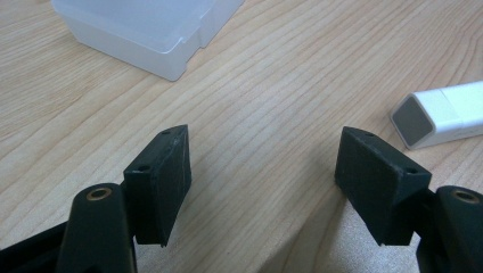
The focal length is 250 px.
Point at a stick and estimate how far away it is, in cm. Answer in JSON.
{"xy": [441, 114], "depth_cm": 9.8}
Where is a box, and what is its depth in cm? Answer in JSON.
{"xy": [142, 29], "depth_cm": 11.3}
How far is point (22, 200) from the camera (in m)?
0.101
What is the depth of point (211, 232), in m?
0.096
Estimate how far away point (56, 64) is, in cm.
13.5
